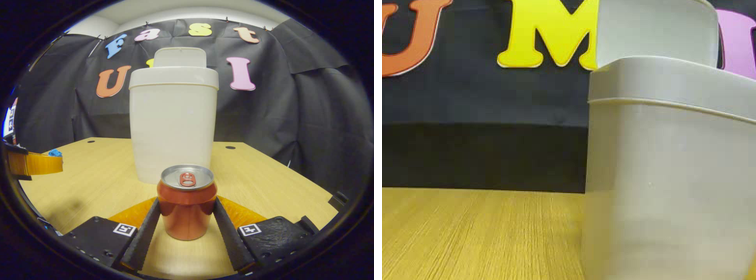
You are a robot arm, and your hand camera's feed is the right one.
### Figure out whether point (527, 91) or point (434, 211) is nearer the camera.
Point (434, 211).

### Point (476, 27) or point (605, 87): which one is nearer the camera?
Point (605, 87).

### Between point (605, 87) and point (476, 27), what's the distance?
56.2 cm.

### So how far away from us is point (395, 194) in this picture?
58.4 cm.

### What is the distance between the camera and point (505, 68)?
69.3 cm.

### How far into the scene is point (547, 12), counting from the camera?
71.2 cm.

